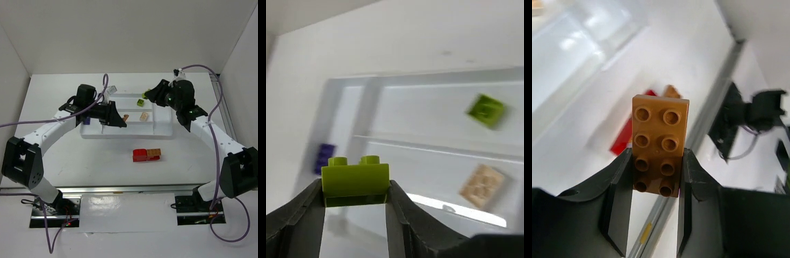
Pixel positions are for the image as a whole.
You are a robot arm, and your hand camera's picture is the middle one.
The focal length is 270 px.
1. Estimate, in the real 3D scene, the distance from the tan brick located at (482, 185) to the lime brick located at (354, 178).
23.0 cm
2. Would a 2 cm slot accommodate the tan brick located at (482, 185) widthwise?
nope
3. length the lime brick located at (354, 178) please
3.1 cm
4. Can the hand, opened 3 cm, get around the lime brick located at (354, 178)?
yep
